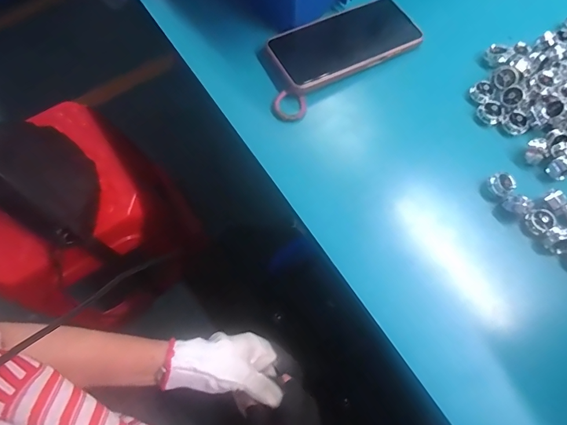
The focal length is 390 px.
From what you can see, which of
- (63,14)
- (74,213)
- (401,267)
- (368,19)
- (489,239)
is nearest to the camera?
(368,19)

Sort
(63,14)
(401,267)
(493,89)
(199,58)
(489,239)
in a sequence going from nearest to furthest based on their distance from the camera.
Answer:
(493,89)
(199,58)
(489,239)
(401,267)
(63,14)

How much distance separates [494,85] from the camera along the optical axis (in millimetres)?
406

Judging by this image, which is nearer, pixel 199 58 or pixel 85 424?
pixel 85 424

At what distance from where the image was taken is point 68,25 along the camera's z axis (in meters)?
1.634

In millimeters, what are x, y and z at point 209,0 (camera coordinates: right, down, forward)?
(-104, -300, 550)

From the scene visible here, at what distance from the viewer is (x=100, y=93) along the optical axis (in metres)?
1.359

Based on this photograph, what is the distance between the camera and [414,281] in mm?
838

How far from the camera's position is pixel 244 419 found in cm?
44.6

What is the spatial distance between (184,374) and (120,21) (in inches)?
68.19

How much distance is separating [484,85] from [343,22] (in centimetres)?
17.4

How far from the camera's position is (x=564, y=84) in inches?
16.06

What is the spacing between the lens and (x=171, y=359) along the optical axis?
419 millimetres

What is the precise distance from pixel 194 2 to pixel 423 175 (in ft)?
1.763

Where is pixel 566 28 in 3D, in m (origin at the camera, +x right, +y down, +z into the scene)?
(0.328, -0.213, 0.438)

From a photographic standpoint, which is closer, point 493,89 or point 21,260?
point 493,89

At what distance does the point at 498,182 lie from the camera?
36.3cm

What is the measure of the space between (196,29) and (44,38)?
1.397m

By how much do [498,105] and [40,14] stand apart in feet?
5.937

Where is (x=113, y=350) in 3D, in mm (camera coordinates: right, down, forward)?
(-182, 148, 420)

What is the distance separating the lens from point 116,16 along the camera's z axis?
1.677m

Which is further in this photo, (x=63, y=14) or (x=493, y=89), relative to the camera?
(x=63, y=14)

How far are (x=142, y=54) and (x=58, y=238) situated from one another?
1521 millimetres
